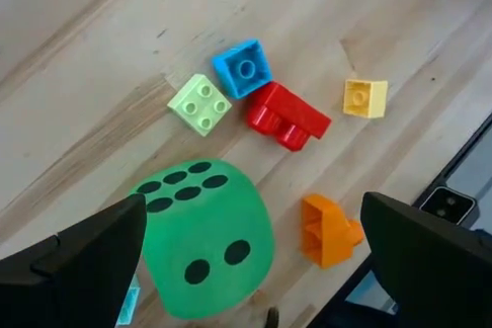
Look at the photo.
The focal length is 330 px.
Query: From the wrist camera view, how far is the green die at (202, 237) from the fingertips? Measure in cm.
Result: 9.0 centimetres
